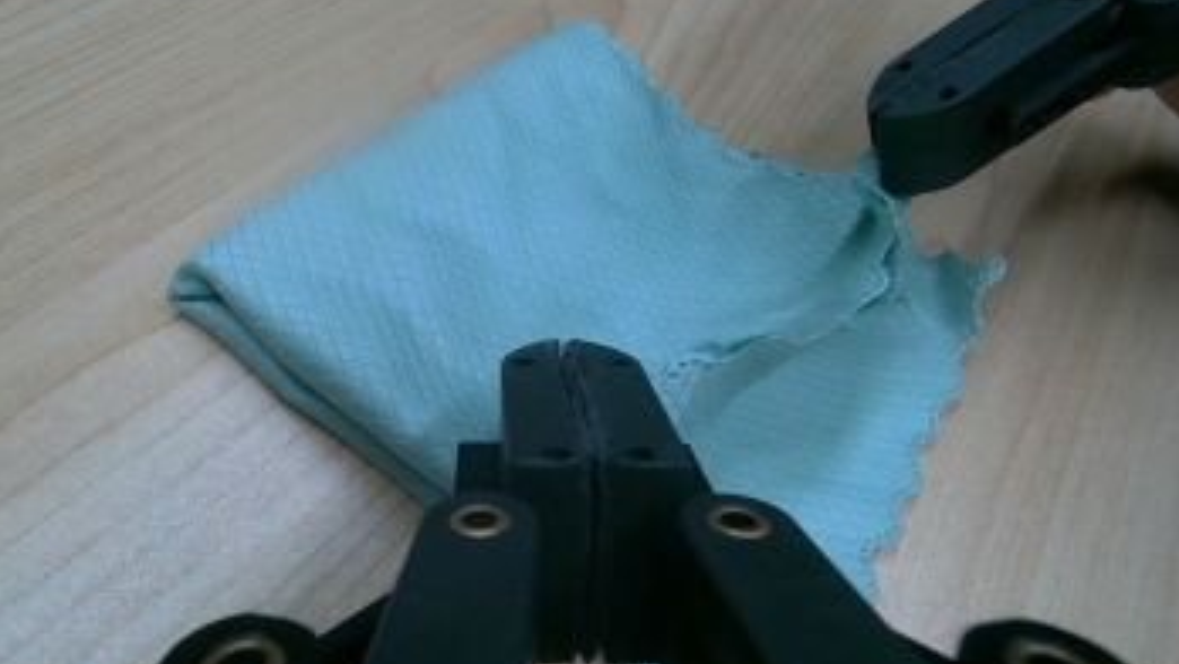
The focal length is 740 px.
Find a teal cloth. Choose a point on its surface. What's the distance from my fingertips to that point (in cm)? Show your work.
Where the fingertips would meet: at (554, 412), depth ≈ 11.4 cm
Teal cloth: at (547, 215), depth ≈ 16.5 cm
Forward = object depth − fingertip depth = 16.5 − 11.4 = 5.1 cm
Right of the fingertips ≈ 0.3 cm
Down from the fingertips ≈ -4.1 cm
Straight-line distance = √(forward² + right² + down²) = √(5.1² + 0.3² + (-4.1)²) = 6.6 cm
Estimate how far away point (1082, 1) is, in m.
0.129
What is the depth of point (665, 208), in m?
0.174
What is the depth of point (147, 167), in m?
0.160
